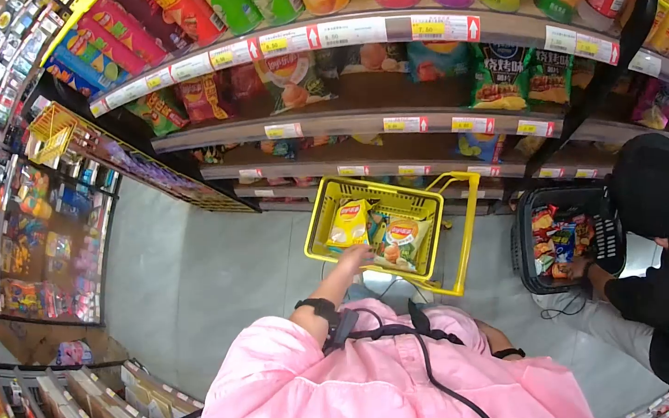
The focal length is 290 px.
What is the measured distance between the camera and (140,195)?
1929 millimetres

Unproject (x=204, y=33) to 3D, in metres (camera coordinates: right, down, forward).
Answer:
(-0.214, -0.279, 0.361)

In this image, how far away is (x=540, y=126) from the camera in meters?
0.492

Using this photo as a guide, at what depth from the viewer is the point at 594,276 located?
0.604 m

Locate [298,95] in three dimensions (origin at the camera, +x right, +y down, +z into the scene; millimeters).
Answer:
(-78, -241, 575)

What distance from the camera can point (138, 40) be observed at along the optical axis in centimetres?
34.2

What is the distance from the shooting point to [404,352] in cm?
33.8

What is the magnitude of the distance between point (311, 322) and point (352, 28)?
437mm

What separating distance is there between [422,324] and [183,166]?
3.420 ft

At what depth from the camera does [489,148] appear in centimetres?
69.6

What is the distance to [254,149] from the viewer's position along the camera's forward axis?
0.960 metres

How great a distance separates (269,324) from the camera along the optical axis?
0.368 metres

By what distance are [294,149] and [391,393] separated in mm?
807

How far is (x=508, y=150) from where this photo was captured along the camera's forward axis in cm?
72.6

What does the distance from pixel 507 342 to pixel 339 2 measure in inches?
26.43

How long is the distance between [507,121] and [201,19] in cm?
81.8

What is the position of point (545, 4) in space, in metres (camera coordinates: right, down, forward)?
(0.286, -0.279, 0.231)
